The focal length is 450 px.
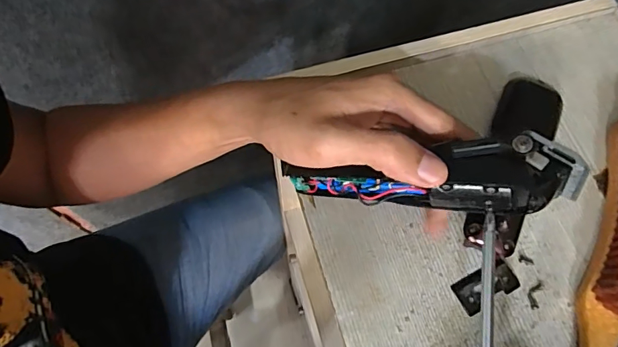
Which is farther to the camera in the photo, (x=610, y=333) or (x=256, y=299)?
(x=256, y=299)

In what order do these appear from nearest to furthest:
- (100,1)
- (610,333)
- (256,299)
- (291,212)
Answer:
(610,333)
(100,1)
(291,212)
(256,299)

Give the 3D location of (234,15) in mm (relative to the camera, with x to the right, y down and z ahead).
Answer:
(-96, -204, 579)

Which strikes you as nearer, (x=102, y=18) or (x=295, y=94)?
(x=295, y=94)

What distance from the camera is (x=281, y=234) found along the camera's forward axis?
0.731 metres

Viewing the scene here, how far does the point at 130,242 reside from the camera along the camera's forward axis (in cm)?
59.4

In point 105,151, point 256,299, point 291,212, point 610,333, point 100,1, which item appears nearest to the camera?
point 610,333

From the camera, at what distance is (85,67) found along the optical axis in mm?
587

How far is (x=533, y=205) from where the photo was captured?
0.810 ft

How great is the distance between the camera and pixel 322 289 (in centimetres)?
56.7

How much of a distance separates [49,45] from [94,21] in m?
0.064

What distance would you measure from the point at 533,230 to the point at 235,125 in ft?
0.700

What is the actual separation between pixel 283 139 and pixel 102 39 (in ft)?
1.327

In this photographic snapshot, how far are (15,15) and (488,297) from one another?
532 millimetres

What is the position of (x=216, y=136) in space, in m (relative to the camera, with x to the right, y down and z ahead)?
(-0.065, -0.026, 0.318)

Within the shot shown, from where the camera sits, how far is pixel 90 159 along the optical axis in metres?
0.371

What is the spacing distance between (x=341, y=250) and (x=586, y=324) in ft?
0.503

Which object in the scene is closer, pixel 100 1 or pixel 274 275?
pixel 100 1

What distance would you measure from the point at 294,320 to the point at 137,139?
0.914 meters

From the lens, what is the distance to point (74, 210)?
958 mm

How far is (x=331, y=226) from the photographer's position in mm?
307

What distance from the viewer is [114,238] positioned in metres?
0.602

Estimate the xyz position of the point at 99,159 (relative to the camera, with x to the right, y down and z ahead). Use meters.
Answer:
(-0.173, -0.012, 0.369)
